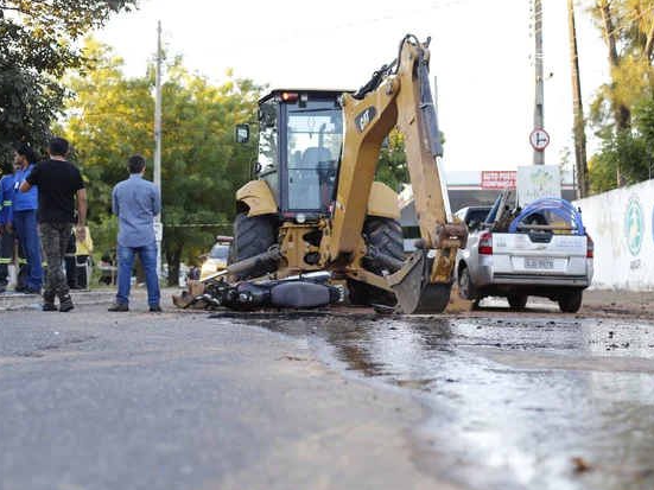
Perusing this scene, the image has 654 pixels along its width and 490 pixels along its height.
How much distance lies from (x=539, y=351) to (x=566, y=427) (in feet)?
9.07

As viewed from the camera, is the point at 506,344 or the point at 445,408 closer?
the point at 445,408

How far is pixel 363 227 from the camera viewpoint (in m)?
12.5

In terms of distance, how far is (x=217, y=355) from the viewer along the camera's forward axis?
5.28 metres

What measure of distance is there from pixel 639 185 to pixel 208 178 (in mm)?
22260

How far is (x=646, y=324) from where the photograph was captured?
9.38 metres

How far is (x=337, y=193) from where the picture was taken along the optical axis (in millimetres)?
11696

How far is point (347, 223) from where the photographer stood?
37.8 ft

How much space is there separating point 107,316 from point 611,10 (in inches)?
723

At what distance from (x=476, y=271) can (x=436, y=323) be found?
517 centimetres

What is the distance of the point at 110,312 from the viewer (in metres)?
10.5

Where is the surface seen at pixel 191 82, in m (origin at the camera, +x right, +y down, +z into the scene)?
(-6.07, -7.29, 43.06)

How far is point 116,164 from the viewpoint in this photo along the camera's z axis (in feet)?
127

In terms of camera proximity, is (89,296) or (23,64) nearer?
(89,296)

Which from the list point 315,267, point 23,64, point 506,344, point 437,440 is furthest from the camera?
point 23,64

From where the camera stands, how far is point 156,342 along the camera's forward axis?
619cm

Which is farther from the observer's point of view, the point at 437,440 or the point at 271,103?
the point at 271,103

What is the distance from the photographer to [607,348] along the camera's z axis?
6.21 metres

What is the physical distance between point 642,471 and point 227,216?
40.3m

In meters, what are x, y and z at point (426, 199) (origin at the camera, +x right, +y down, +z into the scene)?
(0.95, -0.43, 9.21)

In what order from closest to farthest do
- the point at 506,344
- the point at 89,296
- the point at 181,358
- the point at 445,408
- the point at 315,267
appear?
the point at 445,408, the point at 181,358, the point at 506,344, the point at 315,267, the point at 89,296

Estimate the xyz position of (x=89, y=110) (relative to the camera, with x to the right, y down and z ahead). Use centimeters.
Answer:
(-992, -560, 4011)

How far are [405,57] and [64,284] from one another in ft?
14.4
